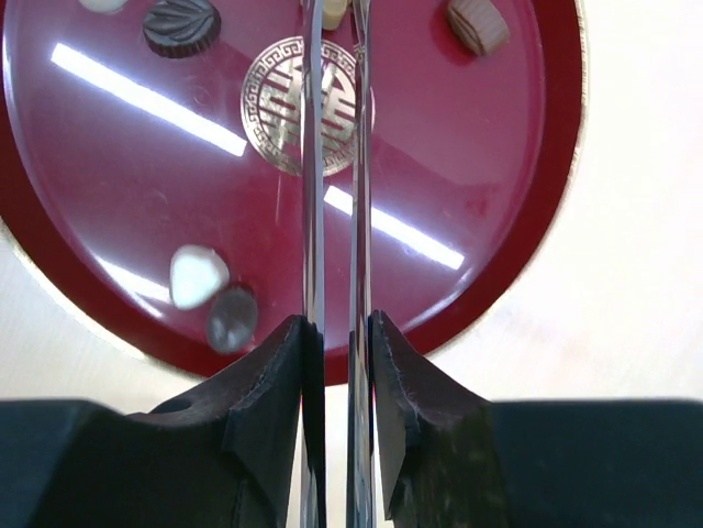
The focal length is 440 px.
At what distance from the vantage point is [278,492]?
9.1cm

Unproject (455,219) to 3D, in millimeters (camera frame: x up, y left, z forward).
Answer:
(28, -60, 258)

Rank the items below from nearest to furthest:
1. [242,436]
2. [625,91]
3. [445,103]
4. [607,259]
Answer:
[242,436] → [445,103] → [625,91] → [607,259]

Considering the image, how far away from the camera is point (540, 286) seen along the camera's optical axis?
28.5cm

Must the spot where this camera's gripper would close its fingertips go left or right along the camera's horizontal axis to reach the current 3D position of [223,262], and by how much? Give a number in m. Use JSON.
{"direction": "left", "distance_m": 0.064}

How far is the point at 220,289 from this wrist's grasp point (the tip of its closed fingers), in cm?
10.1

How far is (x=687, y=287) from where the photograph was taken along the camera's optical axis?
0.31 metres

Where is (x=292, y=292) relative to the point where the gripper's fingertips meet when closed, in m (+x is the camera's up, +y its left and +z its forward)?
(0.005, 0.029, 0.095)

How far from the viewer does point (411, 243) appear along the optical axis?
25.5 centimetres

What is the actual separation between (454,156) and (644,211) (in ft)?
0.48

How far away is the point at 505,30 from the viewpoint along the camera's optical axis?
22.0cm

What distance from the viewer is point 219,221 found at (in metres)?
0.23

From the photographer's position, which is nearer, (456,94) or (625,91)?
(456,94)

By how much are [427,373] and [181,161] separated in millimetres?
180

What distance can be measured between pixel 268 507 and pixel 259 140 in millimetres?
184

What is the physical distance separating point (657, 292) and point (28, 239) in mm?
383

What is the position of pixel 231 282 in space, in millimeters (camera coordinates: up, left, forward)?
(-8, 66, 235)

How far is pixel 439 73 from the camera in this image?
0.24 m

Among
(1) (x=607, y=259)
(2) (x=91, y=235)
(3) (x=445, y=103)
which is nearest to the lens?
(2) (x=91, y=235)

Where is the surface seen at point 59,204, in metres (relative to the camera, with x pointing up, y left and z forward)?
(0.031, 0.144, 0.210)

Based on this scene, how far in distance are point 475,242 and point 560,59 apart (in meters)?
0.11

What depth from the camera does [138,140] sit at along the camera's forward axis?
212mm

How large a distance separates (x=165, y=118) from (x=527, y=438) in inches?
8.90

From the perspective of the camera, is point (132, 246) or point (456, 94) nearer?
point (132, 246)

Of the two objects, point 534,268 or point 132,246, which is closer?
point 132,246

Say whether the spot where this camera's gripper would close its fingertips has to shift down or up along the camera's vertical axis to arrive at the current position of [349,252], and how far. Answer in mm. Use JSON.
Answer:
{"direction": "up", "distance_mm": 27}

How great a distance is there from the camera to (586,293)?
0.29 meters
